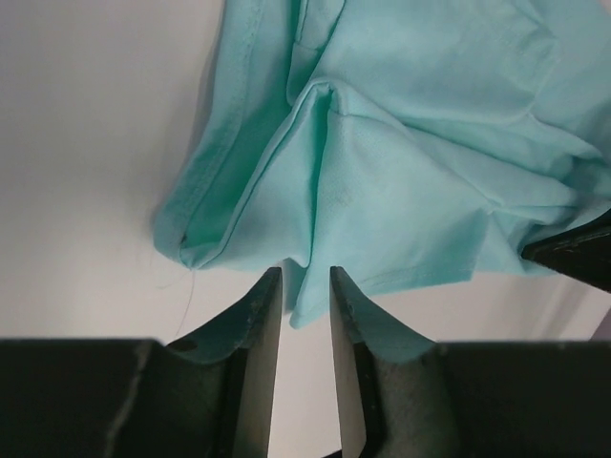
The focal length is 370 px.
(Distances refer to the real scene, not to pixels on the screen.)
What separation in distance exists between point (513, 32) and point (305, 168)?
0.550 feet

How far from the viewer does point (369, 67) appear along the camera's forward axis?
179mm

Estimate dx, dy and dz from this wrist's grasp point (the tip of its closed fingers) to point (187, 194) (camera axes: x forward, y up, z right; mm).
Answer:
(17, 34, -52)

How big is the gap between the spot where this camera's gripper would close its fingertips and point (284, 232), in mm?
30

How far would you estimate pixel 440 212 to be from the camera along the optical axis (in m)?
0.254

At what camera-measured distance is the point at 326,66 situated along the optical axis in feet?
0.541

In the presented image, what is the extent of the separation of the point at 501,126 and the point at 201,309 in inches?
9.04

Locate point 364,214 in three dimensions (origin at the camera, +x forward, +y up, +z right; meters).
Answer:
(0.194, 0.009, 0.029)

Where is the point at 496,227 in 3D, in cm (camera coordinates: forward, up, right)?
(31.2, 0.3, 15.9)

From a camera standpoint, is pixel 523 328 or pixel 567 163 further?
pixel 523 328

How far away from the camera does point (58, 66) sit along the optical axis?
0.128 meters

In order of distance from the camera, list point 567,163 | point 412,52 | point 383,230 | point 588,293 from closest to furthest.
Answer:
point 412,52 < point 383,230 < point 567,163 < point 588,293

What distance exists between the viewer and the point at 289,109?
0.579ft

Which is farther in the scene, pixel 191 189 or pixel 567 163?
pixel 567 163

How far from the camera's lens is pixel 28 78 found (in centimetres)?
12.5

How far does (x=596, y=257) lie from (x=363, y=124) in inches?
10.97

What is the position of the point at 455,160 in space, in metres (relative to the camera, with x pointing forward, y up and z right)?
(0.242, 0.046, 0.096)

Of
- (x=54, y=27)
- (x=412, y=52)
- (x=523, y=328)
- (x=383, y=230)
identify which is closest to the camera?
(x=54, y=27)

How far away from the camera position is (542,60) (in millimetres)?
236

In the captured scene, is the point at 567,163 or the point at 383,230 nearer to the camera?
the point at 383,230

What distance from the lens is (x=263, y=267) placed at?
0.184 metres

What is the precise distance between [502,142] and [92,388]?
0.984 feet

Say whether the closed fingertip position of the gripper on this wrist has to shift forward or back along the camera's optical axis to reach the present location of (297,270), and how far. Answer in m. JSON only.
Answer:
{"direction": "forward", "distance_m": 0.065}

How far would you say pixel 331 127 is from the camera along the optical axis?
0.159 m

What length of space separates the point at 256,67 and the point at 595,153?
1.140 ft

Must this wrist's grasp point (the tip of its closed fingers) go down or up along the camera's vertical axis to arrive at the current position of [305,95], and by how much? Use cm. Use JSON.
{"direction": "up", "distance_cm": 7.2}

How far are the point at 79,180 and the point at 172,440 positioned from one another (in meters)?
0.140
